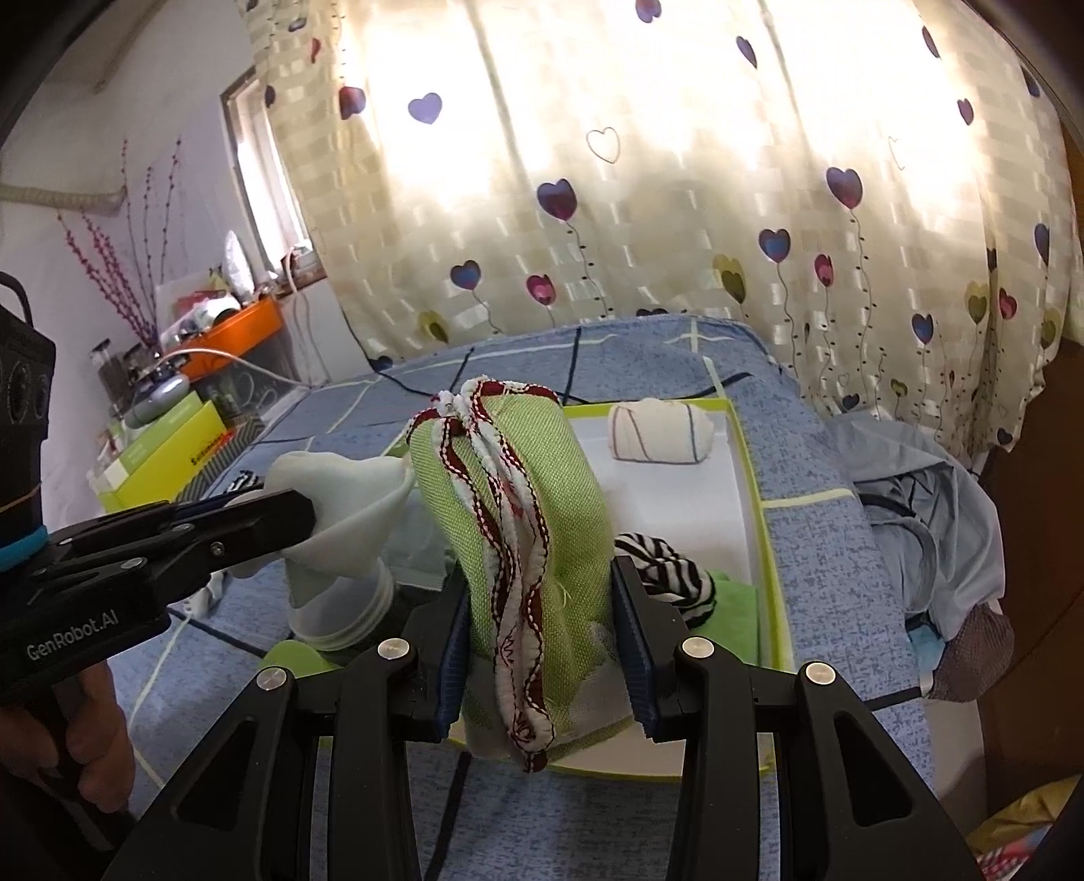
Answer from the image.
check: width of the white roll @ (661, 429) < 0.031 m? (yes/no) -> No.
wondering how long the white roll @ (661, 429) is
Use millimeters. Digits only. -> 81
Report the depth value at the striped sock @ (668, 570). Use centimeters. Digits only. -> 19.8
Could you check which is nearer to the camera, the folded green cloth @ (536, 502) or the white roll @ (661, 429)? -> folded green cloth
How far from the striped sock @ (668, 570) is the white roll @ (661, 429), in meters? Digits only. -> 0.127
